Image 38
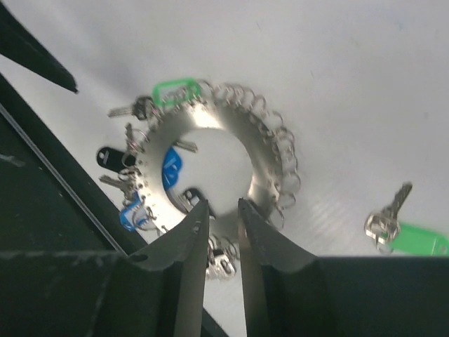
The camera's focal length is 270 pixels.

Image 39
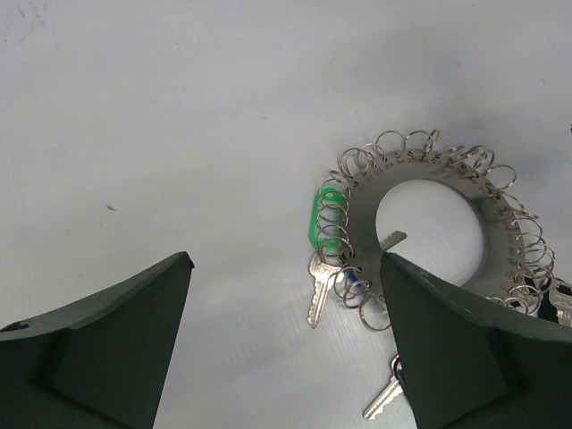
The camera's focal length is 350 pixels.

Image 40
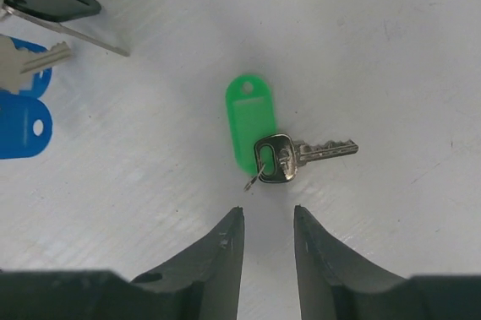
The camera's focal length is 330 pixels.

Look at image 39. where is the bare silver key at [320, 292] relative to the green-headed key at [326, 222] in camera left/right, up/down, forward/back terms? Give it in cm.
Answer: 0.6 centimetres to the left, then 4.6 centimetres down, then 1.5 centimetres back.
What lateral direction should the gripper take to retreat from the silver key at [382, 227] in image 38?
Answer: Left.
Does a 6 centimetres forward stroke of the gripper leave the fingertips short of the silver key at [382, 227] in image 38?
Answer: No.
